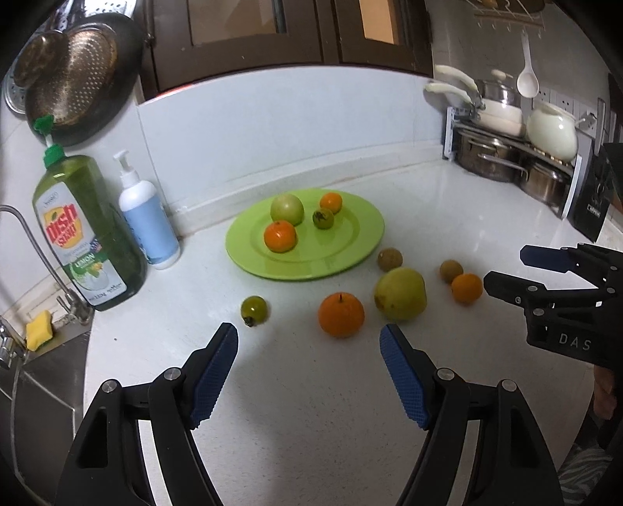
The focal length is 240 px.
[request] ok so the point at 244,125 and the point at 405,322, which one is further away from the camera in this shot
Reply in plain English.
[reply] Of the two, the point at 244,125 and the point at 405,322, the farther is the point at 244,125.
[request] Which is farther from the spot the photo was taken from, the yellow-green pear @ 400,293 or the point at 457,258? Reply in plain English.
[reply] Between the yellow-green pear @ 400,293 and the point at 457,258, the object deeper in the scene is the point at 457,258.
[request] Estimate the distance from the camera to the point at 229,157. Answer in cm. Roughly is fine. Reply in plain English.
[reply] The image puts the point at 229,157 at a depth of 37 centimetres.
